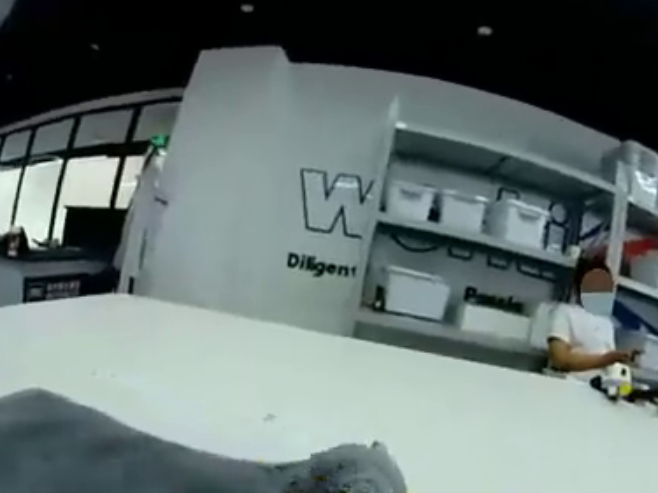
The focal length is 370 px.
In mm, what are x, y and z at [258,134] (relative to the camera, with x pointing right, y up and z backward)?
(-531, 869, -2707)

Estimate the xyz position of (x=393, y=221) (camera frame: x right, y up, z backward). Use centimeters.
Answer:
(35.5, 14.1, -204.0)

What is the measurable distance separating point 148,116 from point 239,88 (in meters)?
1.425

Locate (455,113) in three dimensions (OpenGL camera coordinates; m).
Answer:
(0.931, 1.076, -2.642)

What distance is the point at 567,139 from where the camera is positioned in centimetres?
251.7

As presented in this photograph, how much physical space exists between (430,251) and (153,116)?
3079mm

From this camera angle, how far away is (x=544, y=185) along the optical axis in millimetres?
2310

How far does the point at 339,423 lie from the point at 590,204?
2.766 meters

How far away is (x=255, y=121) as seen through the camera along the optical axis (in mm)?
2710

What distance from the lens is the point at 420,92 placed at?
270.3 centimetres

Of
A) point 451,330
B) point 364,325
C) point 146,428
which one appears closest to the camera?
point 146,428

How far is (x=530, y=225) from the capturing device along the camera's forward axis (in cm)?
191.8

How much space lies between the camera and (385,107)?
2.717 m

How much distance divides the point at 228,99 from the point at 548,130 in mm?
2502

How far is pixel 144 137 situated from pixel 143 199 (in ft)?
4.865

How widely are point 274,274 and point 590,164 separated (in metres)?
2.695

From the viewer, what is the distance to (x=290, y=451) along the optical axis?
301 millimetres

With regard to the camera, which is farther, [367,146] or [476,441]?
[367,146]

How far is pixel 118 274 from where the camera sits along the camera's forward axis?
237.3 centimetres

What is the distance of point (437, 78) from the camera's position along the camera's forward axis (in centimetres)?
267.4

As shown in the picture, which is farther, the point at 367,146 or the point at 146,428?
the point at 367,146

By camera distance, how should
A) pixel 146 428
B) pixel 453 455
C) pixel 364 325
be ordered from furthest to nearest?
pixel 364 325, pixel 453 455, pixel 146 428
